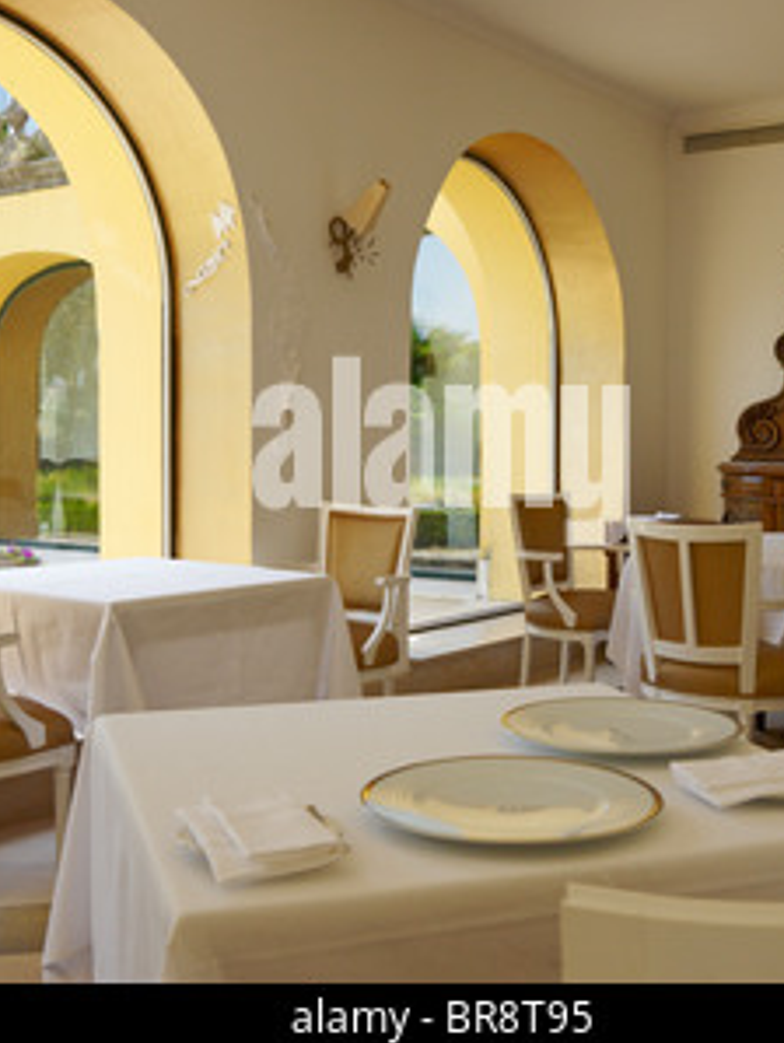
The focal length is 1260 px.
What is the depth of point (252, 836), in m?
1.246
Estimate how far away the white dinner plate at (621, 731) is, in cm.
172.9
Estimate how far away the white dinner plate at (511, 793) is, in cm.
140.8
